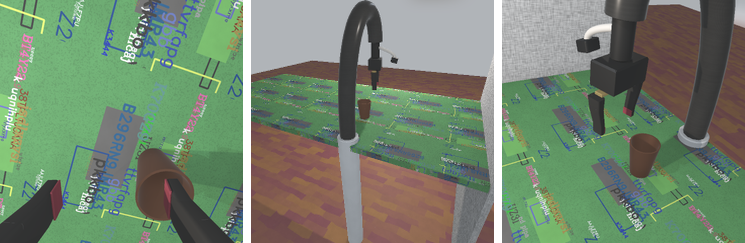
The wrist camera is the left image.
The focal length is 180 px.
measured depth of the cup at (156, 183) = 279 millimetres
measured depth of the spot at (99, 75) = 264 millimetres
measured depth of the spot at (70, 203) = 315 millimetres
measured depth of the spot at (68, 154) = 293 millimetres
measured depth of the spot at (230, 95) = 270 millimetres
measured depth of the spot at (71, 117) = 279 millimetres
